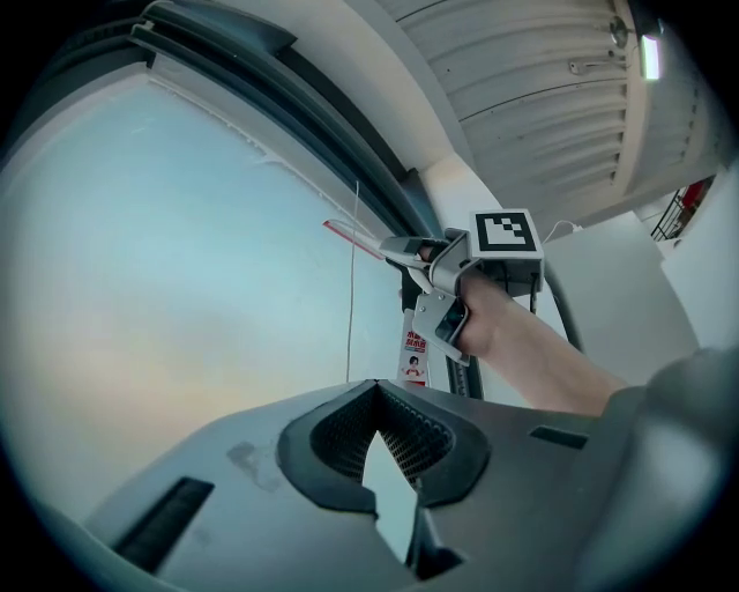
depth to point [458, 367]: 38.3 cm.
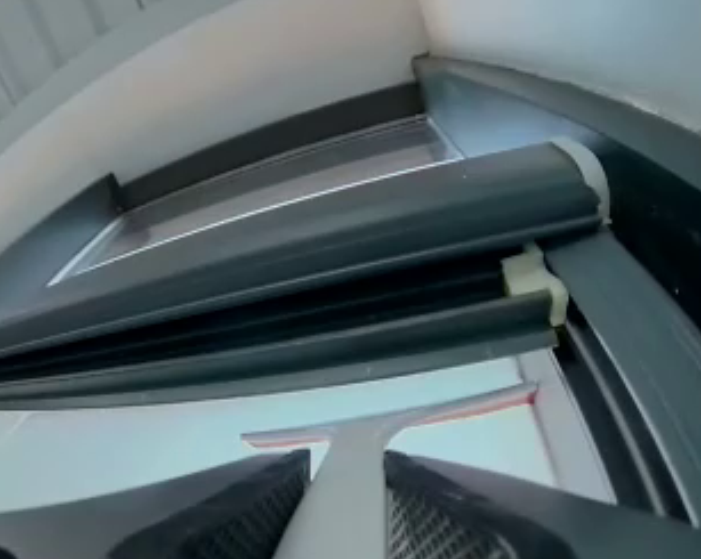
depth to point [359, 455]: 11.5 cm.
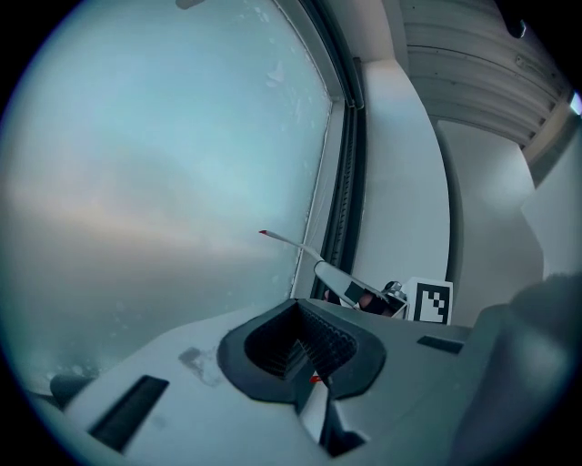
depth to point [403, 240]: 29.2 cm.
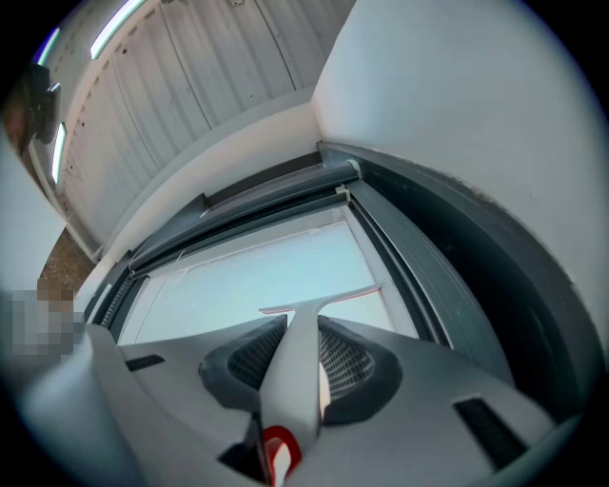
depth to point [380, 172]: 16.9 cm.
